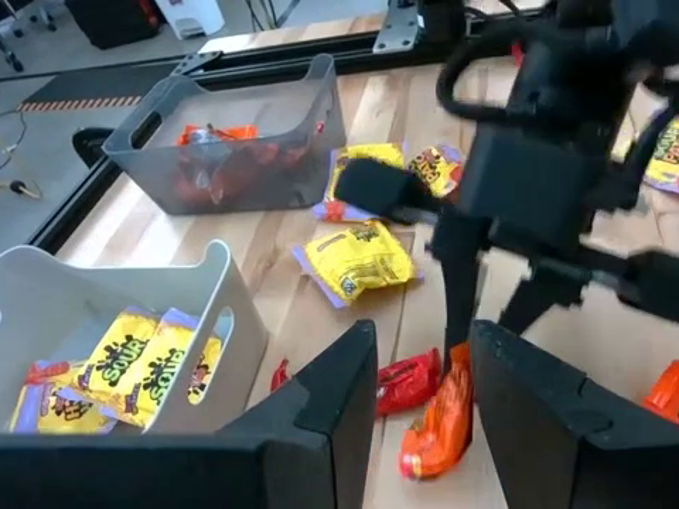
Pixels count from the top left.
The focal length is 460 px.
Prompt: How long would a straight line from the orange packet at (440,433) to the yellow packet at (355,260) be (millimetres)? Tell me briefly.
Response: Just about 147mm.

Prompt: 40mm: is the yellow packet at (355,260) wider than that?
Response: Yes

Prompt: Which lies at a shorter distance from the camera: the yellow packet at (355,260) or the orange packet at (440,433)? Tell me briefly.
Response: The nearer one is the orange packet.

